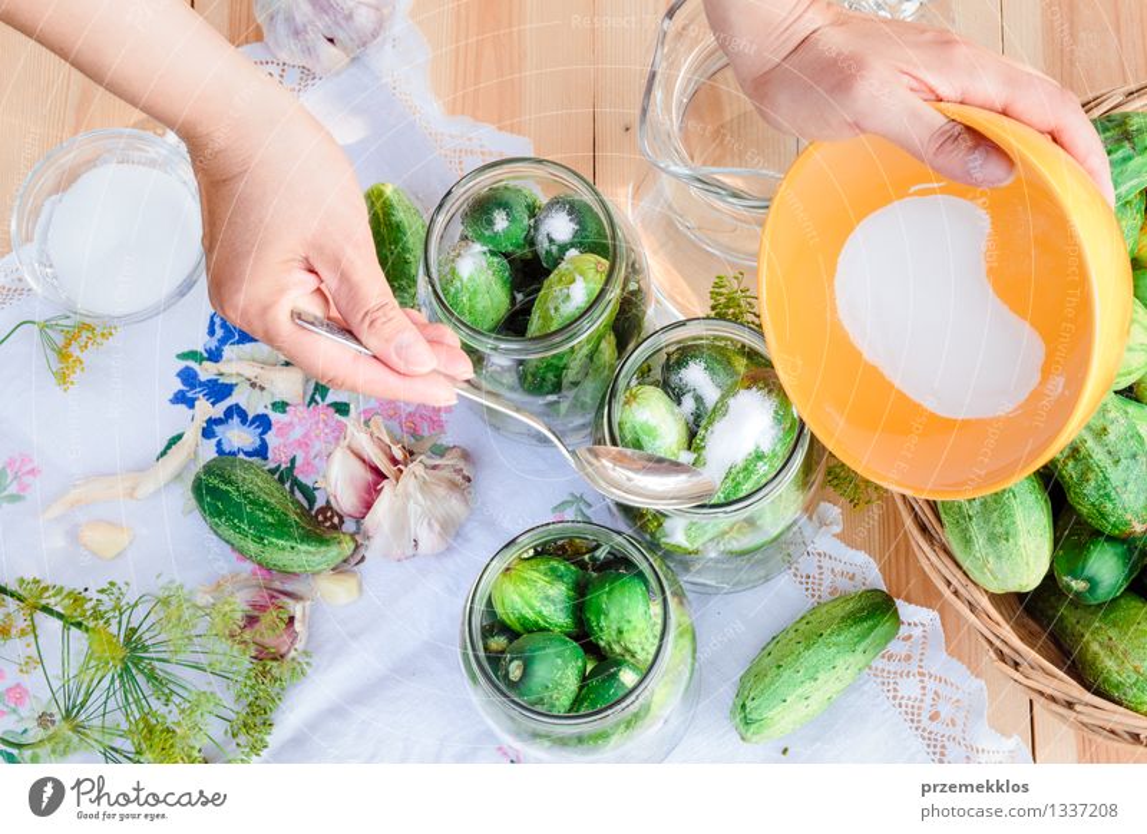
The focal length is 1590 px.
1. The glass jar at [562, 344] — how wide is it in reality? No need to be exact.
9 centimetres.
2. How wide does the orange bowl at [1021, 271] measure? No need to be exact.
15 centimetres.
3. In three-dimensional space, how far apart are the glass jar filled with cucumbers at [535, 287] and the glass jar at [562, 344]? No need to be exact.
5 centimetres.
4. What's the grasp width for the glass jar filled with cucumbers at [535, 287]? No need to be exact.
9 centimetres.
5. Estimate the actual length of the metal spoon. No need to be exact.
19 centimetres.
